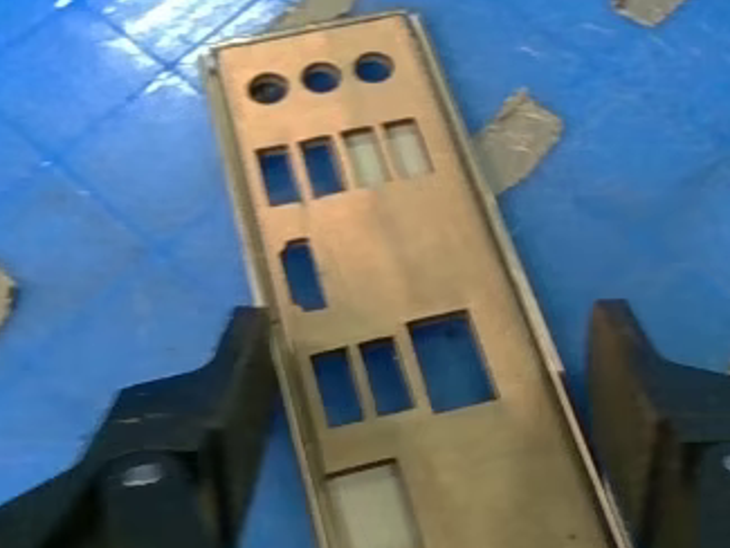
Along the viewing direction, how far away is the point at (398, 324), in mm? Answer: 163mm
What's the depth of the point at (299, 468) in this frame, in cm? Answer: 15.2cm
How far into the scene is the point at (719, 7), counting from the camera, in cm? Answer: 19.7cm
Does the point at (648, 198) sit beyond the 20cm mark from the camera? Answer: No
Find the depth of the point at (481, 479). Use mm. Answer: 152mm
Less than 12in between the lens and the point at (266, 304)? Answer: Yes
